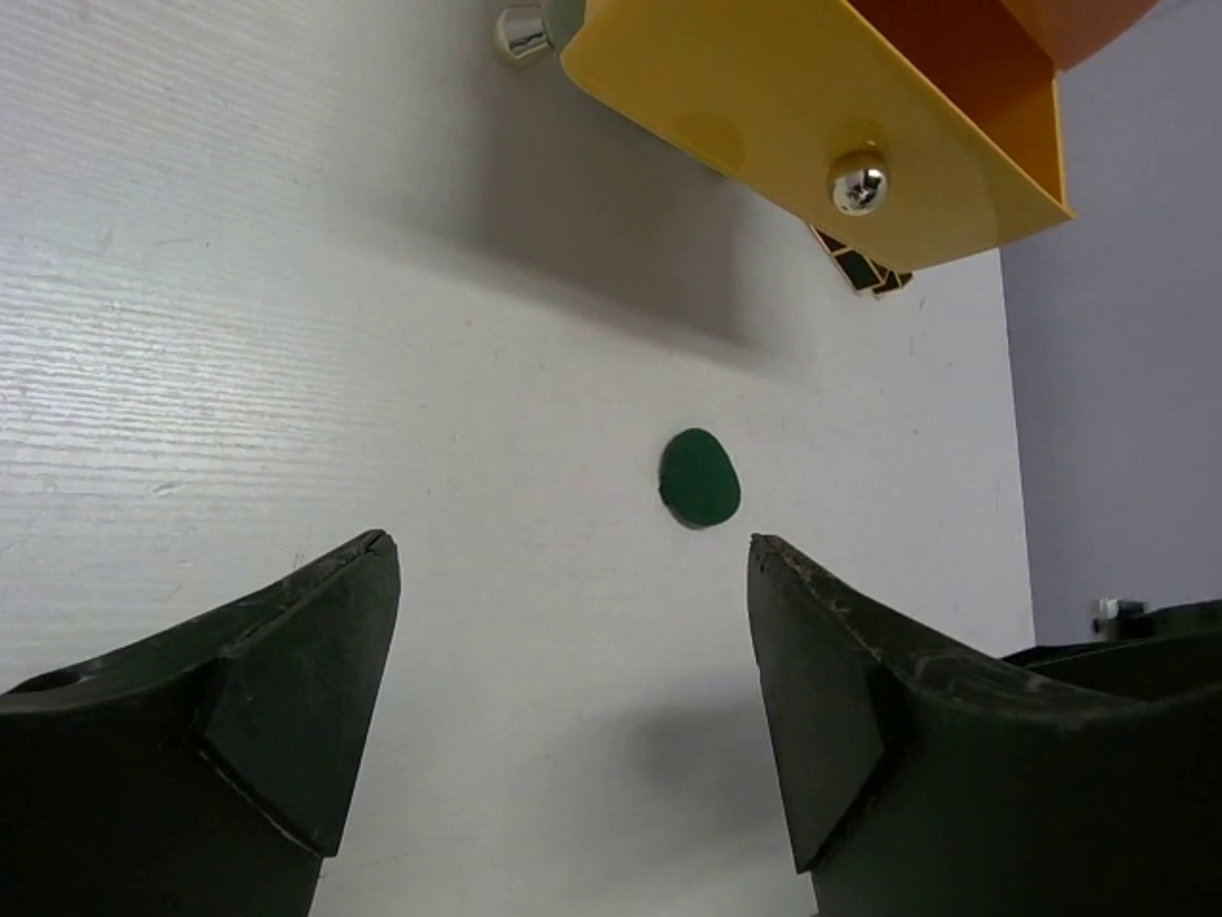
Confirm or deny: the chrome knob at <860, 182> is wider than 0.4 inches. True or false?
true
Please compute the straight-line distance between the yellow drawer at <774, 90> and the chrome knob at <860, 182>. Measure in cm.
around 5.2 centimetres
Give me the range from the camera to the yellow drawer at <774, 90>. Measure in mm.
around 242 millimetres
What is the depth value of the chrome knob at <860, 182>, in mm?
around 272 millimetres
